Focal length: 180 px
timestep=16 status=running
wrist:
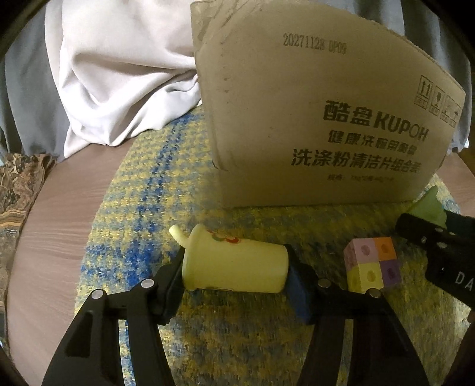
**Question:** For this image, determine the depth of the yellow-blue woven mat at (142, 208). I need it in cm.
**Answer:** 16.7 centimeters.

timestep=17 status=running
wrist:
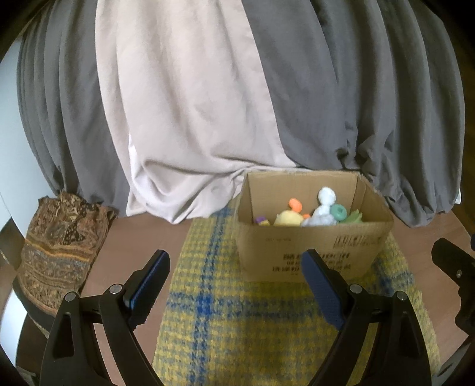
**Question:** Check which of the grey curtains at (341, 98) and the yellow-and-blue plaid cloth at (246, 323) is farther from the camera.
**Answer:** The grey curtains.

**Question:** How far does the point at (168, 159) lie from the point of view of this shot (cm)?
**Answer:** 39.0 centimeters.

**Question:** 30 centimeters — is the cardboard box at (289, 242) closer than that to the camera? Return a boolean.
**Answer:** True

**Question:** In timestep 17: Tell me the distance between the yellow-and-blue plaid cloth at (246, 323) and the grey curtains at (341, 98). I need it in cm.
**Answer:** 52.1 centimeters.

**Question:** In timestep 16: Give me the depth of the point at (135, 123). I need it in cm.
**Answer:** 27.8 centimeters.

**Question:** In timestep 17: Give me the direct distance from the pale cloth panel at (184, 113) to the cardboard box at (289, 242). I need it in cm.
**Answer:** 36.8 centimeters.

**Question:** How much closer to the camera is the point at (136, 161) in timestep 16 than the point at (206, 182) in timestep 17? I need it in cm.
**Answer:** 27.3 centimeters.

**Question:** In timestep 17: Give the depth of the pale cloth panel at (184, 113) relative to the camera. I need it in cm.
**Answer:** 39.3 centimeters.

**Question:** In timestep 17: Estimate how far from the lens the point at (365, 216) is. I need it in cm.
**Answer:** 27.1 centimeters.

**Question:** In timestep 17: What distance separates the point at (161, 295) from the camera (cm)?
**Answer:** 31.1 centimeters.

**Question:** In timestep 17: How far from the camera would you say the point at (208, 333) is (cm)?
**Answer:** 23.9 centimeters.

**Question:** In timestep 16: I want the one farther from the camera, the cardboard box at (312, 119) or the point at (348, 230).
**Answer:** The point at (348, 230).

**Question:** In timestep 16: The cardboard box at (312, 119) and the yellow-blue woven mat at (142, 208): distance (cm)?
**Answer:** 16.5 centimeters.

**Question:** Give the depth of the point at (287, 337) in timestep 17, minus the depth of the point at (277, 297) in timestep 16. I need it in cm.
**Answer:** 10.9 centimeters.

